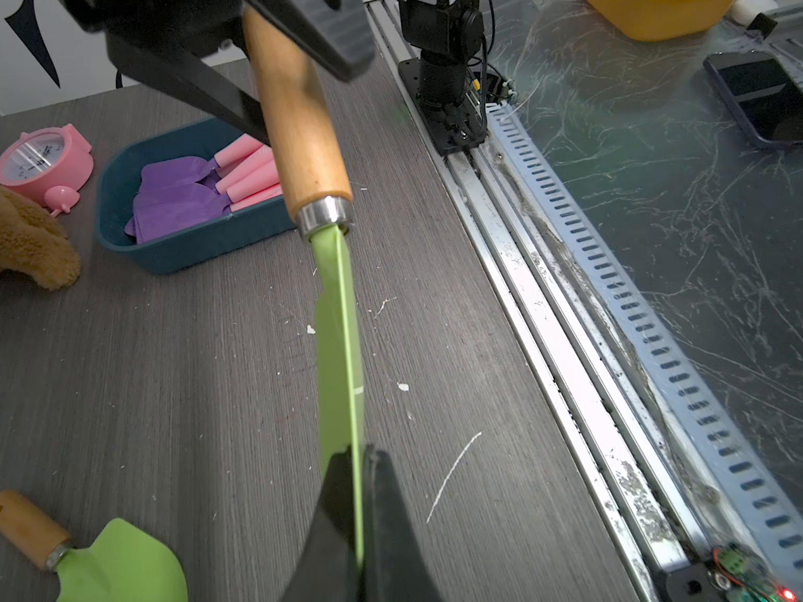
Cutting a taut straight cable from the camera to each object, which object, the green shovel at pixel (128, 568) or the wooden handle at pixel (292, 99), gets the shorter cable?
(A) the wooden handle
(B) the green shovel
A
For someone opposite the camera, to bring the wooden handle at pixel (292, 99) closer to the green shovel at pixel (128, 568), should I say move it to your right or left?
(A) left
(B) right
B
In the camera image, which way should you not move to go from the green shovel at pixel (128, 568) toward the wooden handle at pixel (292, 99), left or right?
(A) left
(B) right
A
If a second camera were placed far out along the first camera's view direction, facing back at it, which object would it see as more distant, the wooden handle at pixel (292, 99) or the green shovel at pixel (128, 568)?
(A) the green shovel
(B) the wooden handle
B
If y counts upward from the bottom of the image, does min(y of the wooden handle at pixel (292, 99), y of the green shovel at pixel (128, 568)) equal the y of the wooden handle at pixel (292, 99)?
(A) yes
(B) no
B
